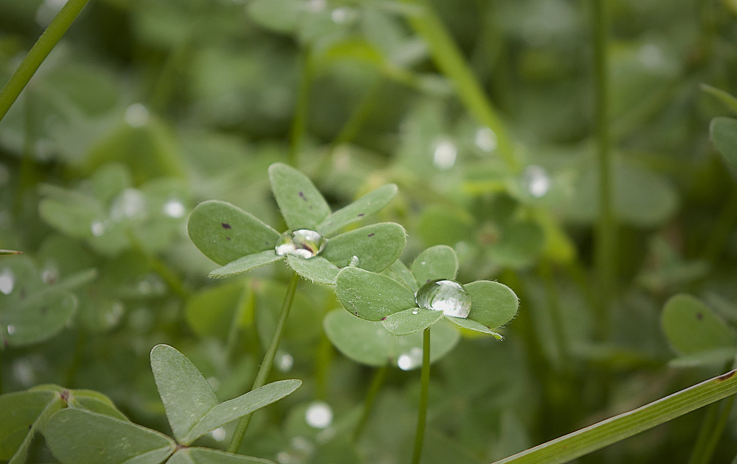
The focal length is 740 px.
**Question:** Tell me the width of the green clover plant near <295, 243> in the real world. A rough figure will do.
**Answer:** The true width of the green clover plant near <295, 243> is 2 centimetres.

